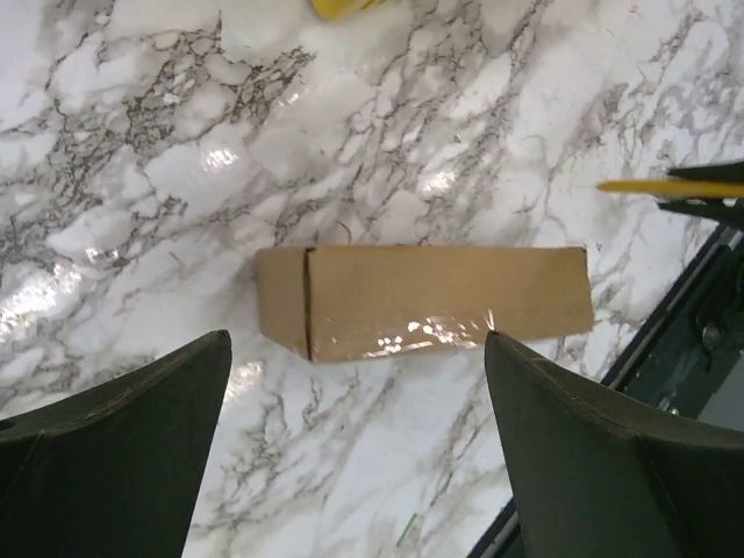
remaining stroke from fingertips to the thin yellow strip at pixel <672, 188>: 0.132 metres
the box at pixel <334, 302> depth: 0.201 metres
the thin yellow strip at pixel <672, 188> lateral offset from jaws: Right 0.182 metres
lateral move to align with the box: Left 0.012 metres
